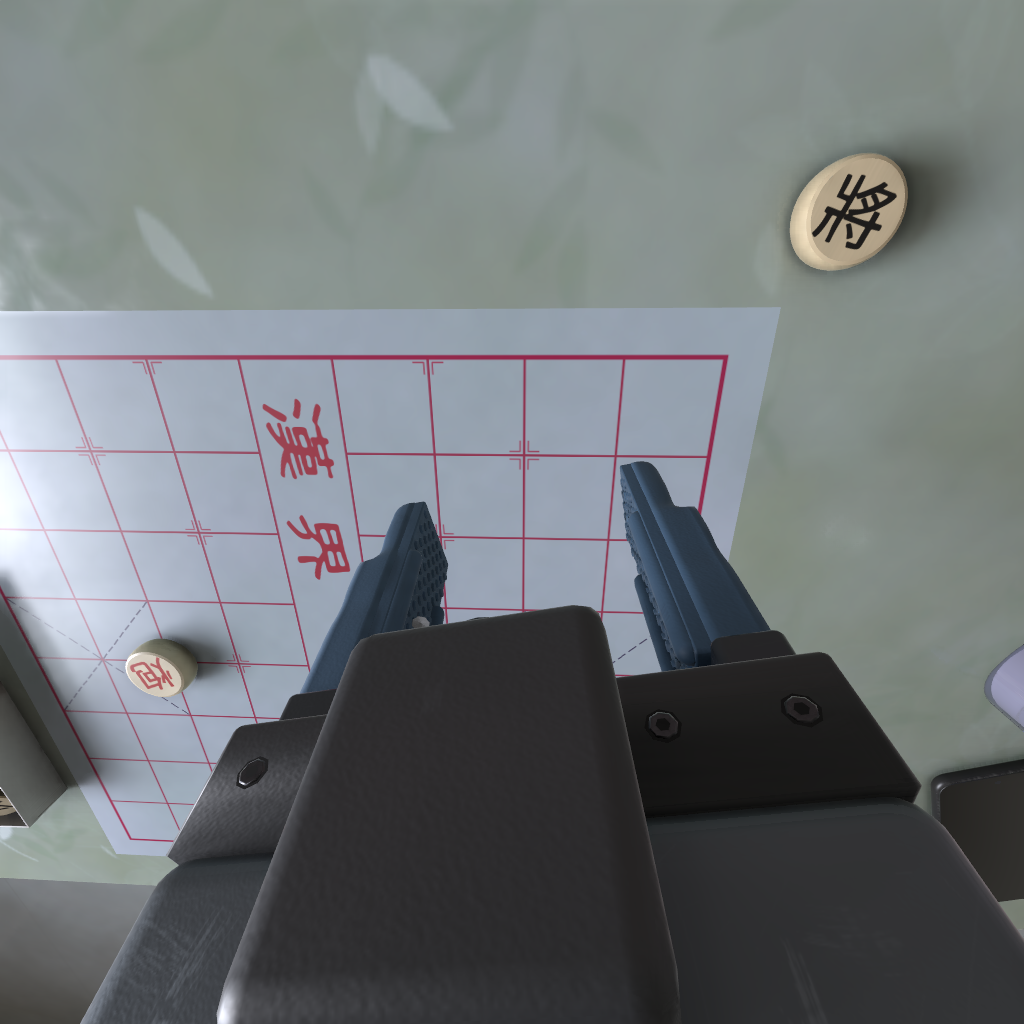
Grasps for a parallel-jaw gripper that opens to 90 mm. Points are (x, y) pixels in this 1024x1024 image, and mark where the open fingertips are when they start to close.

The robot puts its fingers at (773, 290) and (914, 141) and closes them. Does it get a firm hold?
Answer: Yes

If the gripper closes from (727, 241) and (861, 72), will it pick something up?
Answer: No

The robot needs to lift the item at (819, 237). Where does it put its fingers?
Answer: [[836, 127], [838, 294]]

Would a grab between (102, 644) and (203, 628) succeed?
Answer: No

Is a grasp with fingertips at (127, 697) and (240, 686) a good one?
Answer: No

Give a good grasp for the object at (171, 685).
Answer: [[127, 633], [206, 689]]

